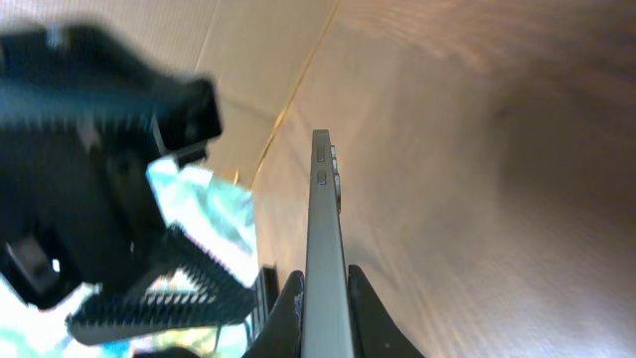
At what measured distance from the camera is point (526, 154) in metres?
0.206

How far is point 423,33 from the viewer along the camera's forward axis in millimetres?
357

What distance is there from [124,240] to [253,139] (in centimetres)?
65.5

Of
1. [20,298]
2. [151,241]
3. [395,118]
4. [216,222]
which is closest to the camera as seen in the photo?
[20,298]

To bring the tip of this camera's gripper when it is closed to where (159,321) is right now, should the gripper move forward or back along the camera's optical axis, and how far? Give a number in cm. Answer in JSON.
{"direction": "forward", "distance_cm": 3.7}

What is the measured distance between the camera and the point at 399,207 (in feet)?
0.986

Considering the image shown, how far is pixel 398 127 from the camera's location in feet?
1.123

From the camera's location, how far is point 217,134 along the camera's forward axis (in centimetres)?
20.4

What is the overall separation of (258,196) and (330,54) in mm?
352

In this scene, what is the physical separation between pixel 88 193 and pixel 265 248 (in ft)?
1.542

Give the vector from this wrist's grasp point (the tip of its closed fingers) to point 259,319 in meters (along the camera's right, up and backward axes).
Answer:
(-0.077, -0.165, -0.356)

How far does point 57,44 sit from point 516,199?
241mm

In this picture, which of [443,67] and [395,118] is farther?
[395,118]

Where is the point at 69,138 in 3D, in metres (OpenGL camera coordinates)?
(-0.104, 0.016, -0.135)

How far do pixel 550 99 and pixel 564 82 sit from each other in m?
0.013

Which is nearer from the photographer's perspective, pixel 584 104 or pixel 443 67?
pixel 584 104

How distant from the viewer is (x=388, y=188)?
326 millimetres

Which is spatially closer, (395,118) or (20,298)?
(20,298)

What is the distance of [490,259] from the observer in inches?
8.12

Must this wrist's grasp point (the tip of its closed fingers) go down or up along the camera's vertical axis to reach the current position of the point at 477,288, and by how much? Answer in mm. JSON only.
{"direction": "down", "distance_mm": 37}

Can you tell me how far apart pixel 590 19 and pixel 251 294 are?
253 mm

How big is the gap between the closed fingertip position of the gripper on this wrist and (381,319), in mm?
31

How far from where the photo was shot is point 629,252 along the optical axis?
0.147m

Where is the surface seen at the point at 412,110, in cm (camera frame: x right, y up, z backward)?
(10.0, 6.8, -33.0)

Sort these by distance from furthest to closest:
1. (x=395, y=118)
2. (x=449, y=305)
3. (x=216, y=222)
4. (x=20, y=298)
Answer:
(x=216, y=222) → (x=395, y=118) → (x=449, y=305) → (x=20, y=298)

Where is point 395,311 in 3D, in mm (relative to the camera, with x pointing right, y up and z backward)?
(66, -111, -265)

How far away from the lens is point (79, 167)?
0.458ft
